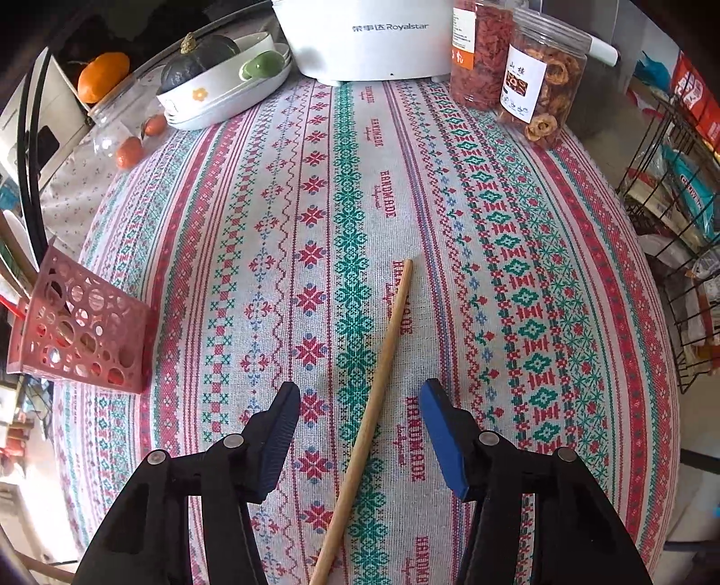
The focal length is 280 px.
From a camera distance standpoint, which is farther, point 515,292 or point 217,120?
point 217,120

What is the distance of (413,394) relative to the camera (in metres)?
0.121

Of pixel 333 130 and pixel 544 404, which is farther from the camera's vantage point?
pixel 333 130

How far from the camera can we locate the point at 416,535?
0.098 m

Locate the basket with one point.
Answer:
(86, 333)

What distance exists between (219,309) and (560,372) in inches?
7.58

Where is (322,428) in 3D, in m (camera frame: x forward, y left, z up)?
(0.121, 0.018, -0.052)

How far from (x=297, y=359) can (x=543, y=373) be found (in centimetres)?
12.5

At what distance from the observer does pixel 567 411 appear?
0.344 feet

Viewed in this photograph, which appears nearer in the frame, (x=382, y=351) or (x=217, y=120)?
(x=382, y=351)

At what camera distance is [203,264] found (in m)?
0.162

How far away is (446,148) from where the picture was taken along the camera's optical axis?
168 mm

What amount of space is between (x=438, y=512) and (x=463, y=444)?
0.058 metres

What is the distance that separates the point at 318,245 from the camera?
15.5cm

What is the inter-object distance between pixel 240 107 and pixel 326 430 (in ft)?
1.025

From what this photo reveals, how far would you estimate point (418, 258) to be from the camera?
144 millimetres

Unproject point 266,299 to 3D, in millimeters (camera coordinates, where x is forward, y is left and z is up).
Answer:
(148, 53, 9)

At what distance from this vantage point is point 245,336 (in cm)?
14.3
